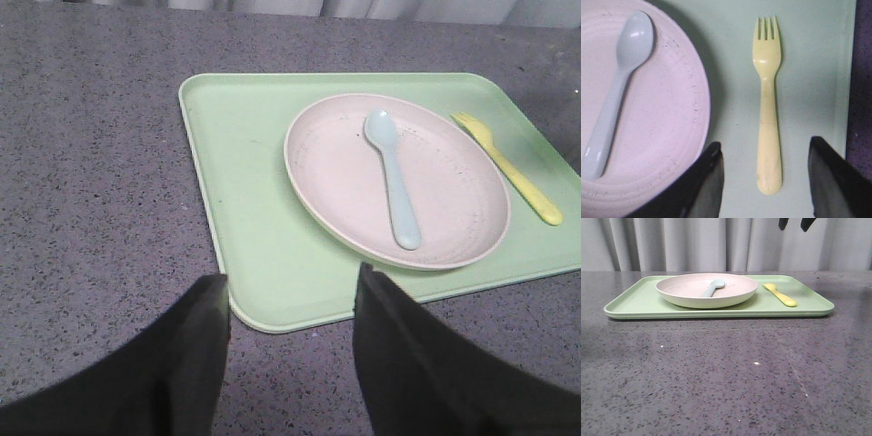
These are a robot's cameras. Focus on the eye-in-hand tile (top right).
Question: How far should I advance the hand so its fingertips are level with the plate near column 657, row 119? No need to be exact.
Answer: 13 centimetres

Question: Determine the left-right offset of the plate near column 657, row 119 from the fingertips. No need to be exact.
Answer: 10 centimetres left

